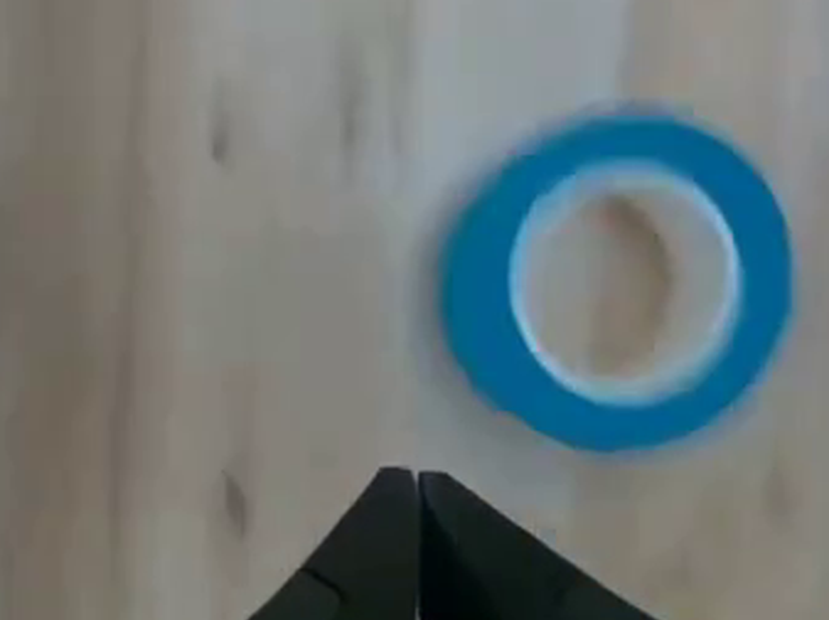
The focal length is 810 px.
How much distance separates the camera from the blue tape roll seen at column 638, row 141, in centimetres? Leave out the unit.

16.8

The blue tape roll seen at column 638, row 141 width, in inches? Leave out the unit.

2.9

